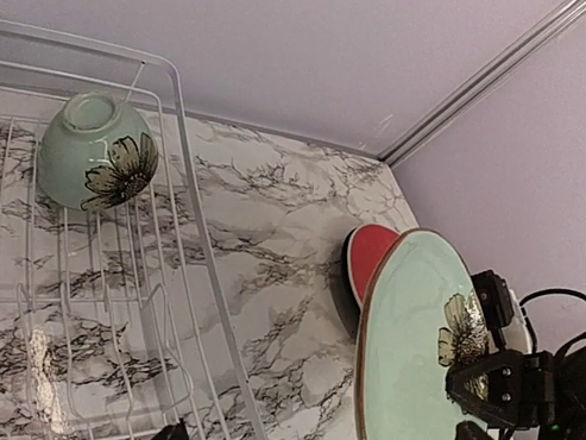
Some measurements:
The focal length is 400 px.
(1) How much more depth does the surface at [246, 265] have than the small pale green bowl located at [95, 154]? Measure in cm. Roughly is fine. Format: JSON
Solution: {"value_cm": 15}
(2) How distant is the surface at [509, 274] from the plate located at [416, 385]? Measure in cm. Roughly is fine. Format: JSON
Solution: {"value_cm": 54}
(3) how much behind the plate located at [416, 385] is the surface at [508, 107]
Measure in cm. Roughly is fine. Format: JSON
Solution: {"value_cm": 45}
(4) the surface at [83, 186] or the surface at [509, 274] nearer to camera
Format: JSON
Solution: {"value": "surface at [83, 186]"}
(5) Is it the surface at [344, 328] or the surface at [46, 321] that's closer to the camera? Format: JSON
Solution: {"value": "surface at [46, 321]"}
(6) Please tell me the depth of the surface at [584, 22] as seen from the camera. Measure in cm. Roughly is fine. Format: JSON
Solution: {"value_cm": 55}
